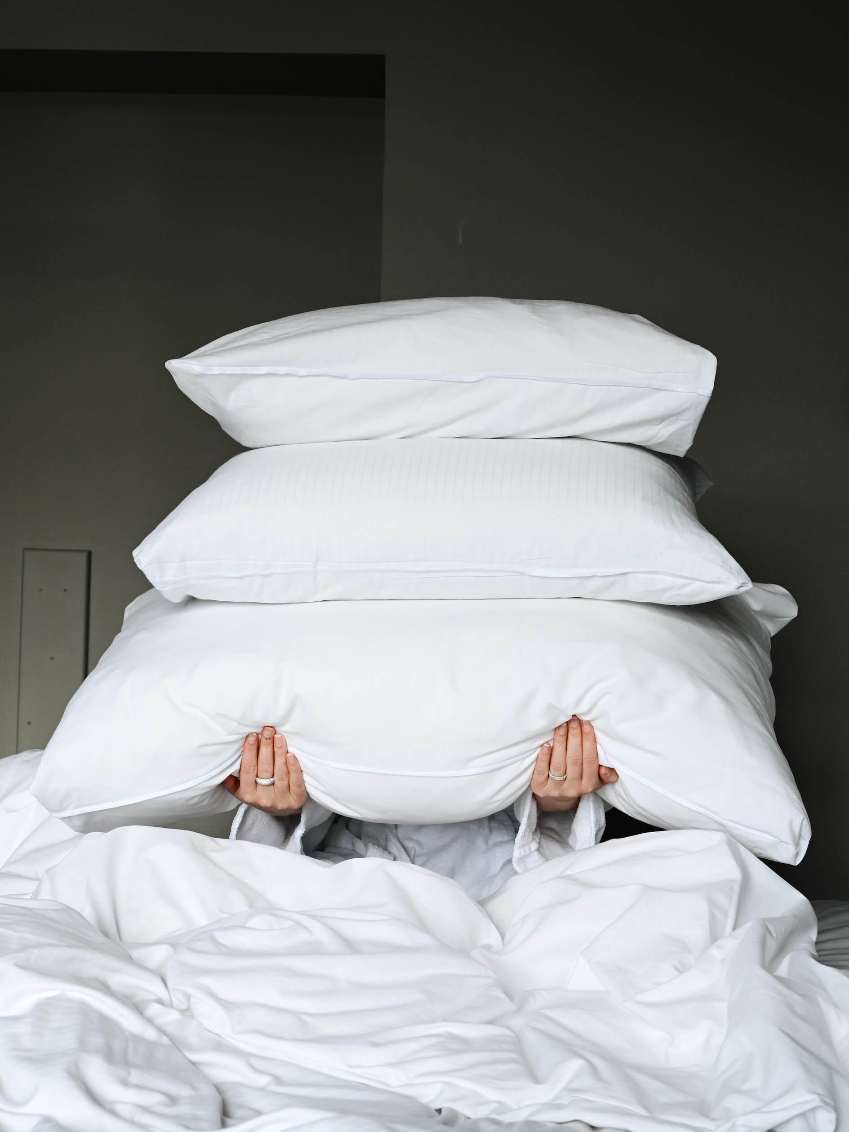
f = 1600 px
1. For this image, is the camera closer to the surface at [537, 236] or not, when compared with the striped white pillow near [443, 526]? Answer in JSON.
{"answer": false}
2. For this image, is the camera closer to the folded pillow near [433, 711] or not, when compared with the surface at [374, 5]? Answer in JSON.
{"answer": true}
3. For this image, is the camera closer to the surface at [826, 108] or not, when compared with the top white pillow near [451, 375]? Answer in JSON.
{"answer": false}
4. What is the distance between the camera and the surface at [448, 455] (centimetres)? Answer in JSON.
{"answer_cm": 143.0}
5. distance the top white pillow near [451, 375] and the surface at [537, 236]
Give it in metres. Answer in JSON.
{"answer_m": 0.713}
